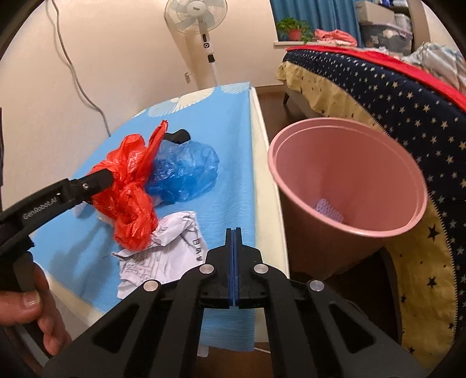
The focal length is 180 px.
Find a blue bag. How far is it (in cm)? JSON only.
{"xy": [185, 169], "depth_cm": 18.2}
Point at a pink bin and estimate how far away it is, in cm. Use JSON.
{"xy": [347, 163], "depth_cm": 31.2}
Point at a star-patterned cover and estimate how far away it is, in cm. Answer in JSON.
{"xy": [338, 84], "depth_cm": 34.2}
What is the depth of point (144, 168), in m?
0.165
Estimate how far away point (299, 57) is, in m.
0.591
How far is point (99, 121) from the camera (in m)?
0.420
